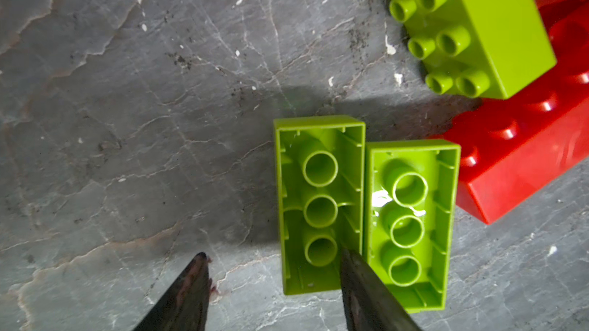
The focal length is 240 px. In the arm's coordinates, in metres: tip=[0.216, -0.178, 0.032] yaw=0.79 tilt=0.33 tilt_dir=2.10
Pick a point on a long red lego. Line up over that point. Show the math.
Long red lego: at (527, 137)
Going straight down, the gripper lands at: (277, 266)
Offset right in the image ≈ 0.087 m
Offset up in the image ≈ 0.051 m
Image right, in the arm's axes = (cos(yaw), sin(yaw)) = (cos(0.79), sin(0.79)) = (0.704, 0.710)
Image up, in the arm's axes = (-sin(yaw), cos(yaw)) = (-0.710, 0.704)
Move = offset right × image right + offset up × image up = 0.087 × (0.704, 0.710) + 0.051 × (-0.710, 0.704) = (0.025, 0.098) m
New position = tip + move = (0.216, -0.178) + (0.025, 0.098) = (0.241, -0.080) m
Distance to move = √(0.025² + 0.098²) = 0.101 m
Lined up to begin with (within 0.02 m)? 0.101 ≥ 0.02, so no
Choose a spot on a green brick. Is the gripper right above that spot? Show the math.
Green brick: at (411, 173)
Going straight down, the gripper lands at: (277, 266)
Offset right in the image ≈ 0.049 m
Offset up in the image ≈ 0.037 m
Image right, in the arm's axes = (cos(yaw), sin(yaw)) = (cos(0.79), sin(0.79)) = (0.704, 0.710)
Image up, in the arm's axes = (-sin(yaw), cos(yaw)) = (-0.710, 0.704)
Move = offset right × image right + offset up × image up = 0.049 × (0.704, 0.710) + 0.037 × (-0.710, 0.704) = (0.008, 0.061) m
New position = tip + move = (0.216, -0.178) + (0.008, 0.061) = (0.224, -0.117) m
Distance to move = √(0.008² + 0.061²) = 0.062 m
Lined up (within 0.02 m)? 0.062 ≥ 0.02, so no
